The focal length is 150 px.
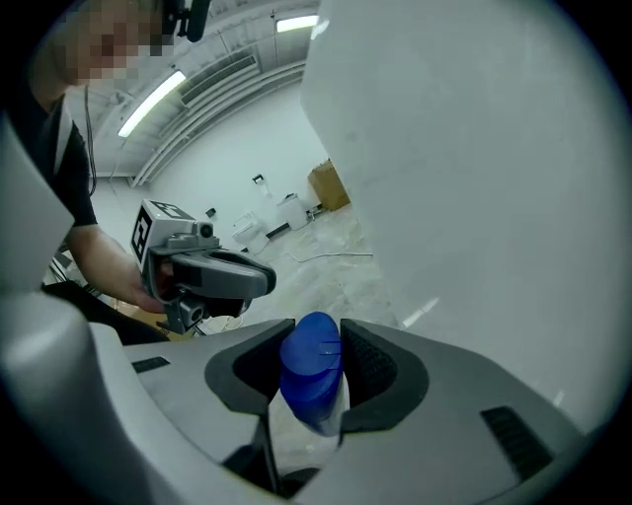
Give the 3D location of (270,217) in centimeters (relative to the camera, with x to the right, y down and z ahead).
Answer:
(-89.1, -60.2, 277.9)

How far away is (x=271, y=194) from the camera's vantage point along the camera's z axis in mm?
2637

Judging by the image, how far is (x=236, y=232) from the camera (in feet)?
6.772

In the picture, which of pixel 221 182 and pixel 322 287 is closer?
pixel 322 287

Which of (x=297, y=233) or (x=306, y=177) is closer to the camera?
(x=297, y=233)

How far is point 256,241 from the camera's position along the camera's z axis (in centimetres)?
231.5

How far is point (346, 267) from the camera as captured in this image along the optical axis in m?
0.784

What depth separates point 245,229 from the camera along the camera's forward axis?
209.0 cm

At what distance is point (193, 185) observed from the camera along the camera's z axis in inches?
90.86

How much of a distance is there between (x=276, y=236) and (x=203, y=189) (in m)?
1.748

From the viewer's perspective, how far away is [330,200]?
6.641ft

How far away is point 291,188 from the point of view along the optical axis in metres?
2.658

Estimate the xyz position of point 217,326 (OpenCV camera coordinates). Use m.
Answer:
(-0.698, 0.557, 0.874)

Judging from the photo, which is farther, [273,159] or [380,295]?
[273,159]

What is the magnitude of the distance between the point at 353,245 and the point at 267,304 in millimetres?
656

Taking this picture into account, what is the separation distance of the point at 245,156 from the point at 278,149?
2.066 feet

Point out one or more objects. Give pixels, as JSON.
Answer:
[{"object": "bottle", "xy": [308, 380]}]

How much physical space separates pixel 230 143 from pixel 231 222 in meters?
1.507
